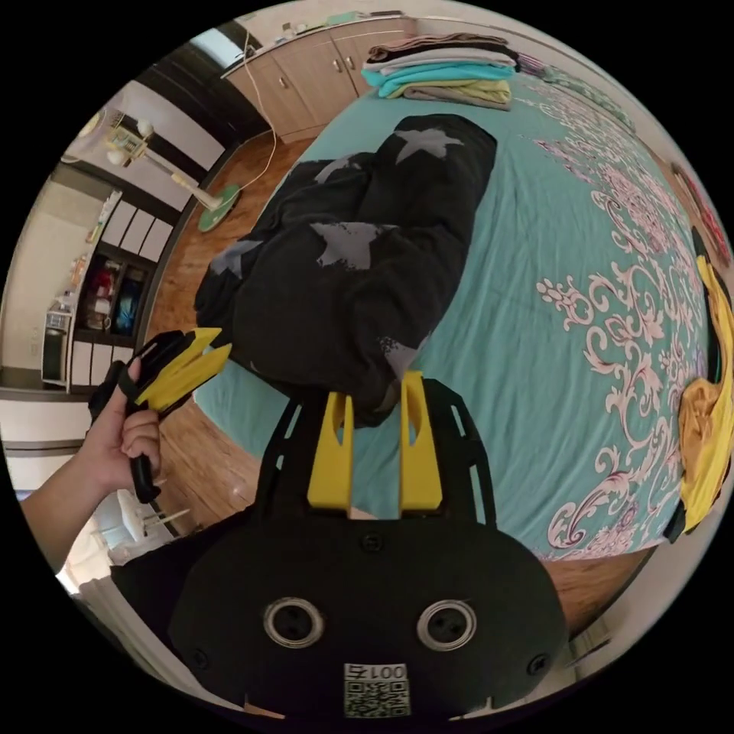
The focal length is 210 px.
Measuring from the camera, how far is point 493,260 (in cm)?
23.8

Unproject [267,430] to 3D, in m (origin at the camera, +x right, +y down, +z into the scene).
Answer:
(-0.152, 0.081, 0.291)

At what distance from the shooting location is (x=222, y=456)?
1057 mm

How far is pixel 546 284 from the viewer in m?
0.218

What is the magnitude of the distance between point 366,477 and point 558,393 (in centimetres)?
26.6

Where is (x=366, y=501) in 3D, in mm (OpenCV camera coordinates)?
(-4, 162, 250)

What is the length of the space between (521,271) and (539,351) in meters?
0.112

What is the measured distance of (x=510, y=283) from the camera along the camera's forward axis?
0.760 ft

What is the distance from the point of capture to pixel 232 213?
3.790ft

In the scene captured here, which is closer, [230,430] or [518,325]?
[518,325]

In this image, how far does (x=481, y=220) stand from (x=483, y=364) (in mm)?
218

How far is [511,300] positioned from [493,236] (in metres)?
0.103

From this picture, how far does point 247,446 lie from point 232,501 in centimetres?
118.1

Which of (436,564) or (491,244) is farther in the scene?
(491,244)

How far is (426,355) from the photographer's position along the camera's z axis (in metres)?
0.251

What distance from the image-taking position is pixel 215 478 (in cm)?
107.7

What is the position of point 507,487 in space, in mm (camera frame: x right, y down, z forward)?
(169, 136, 210)

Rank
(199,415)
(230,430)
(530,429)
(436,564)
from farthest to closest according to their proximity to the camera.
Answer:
(199,415)
(230,430)
(530,429)
(436,564)

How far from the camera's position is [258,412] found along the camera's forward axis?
0.297 meters

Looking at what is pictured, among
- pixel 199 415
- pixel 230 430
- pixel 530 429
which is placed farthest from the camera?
pixel 199 415

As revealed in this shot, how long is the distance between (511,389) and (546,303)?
131mm

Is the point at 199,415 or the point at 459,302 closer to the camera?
the point at 459,302

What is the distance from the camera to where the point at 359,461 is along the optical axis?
25.2 cm
